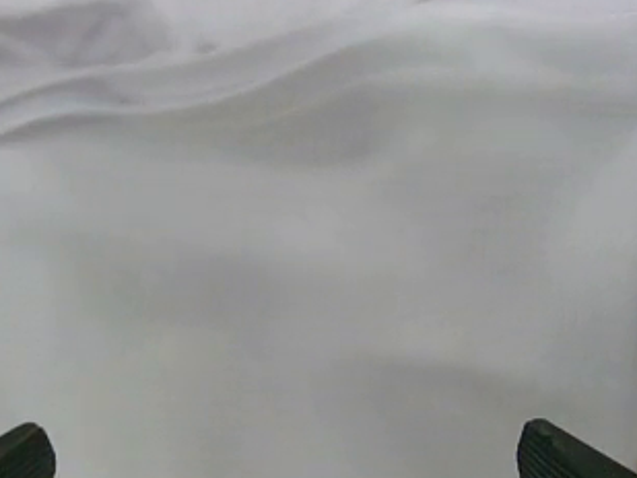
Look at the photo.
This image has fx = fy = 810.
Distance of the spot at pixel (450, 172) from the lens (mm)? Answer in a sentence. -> The camera is separated from the spot at pixel (450, 172) by 211 millimetres.
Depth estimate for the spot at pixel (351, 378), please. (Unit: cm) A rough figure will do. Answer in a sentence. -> In this image, the depth of the spot at pixel (351, 378) is roughly 23 centimetres.
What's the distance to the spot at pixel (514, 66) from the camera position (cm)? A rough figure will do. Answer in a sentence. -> From where the picture was taken, the spot at pixel (514, 66) is about 20 centimetres away.
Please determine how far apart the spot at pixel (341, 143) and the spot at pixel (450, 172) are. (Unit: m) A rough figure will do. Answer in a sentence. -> The segment joining the spot at pixel (341, 143) and the spot at pixel (450, 172) has a length of 0.03 metres.
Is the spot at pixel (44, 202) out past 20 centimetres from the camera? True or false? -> True
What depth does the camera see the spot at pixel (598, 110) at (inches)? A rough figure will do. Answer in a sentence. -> The spot at pixel (598, 110) appears at a camera distance of 8 inches.
